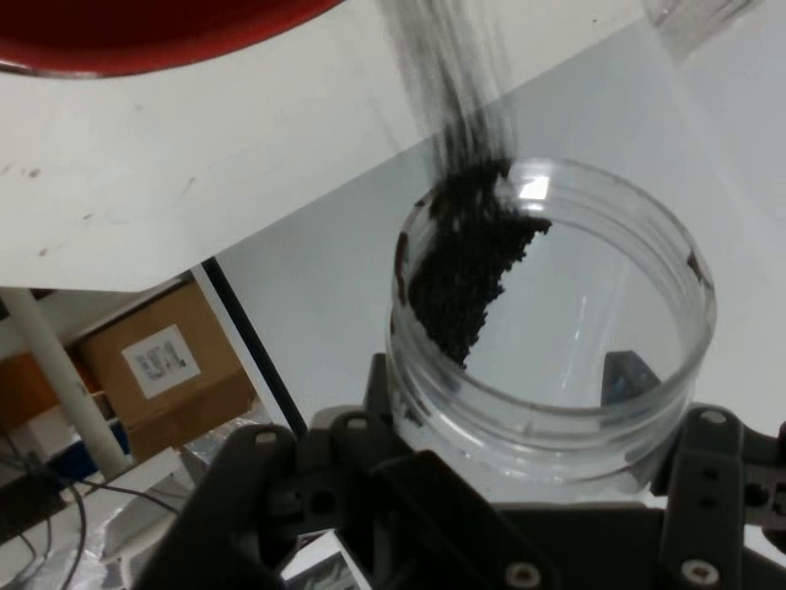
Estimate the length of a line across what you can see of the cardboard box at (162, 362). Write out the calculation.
Actual size ≈ 22.6 cm
Opposite edges: (135, 311), (200, 434)
Apparent size = √((200 - 135)² + (434 - 311)²) = 139 px
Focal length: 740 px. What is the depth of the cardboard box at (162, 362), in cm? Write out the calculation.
Depth = focal length × actual size / apparent size = 740 × 22.6 / 139 = 120.3 cm
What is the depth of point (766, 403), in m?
0.983
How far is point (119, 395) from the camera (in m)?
1.222
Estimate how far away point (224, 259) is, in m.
1.113
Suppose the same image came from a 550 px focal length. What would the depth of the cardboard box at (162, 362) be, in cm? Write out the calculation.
Depth = focal length × actual size / apparent size = 550 × 22.6 / 139 = 89.4 cm
